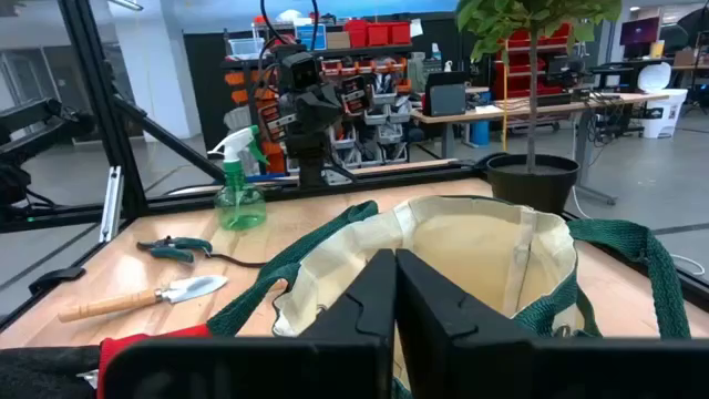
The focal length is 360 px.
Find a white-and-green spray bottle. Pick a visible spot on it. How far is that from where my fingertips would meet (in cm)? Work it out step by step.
Where the fingertips would meet: at (392, 263), depth: about 10.9 cm
White-and-green spray bottle: at (239, 203), depth: about 60.7 cm
Ahead = object depth - fingertip depth = 60.7 - 10.9 = 49.8 cm
Right of the fingertips: about -20.9 cm
Down from the fingertips: about -1.7 cm
Straight-line distance = sqrt(ahead^2 + right^2 + down^2) = sqrt(49.8^2 + (-20.9)^2 + (-1.7)^2) = 54.0 cm
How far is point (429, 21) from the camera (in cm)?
354.2
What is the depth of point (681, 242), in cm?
208.5
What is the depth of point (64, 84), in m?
4.684
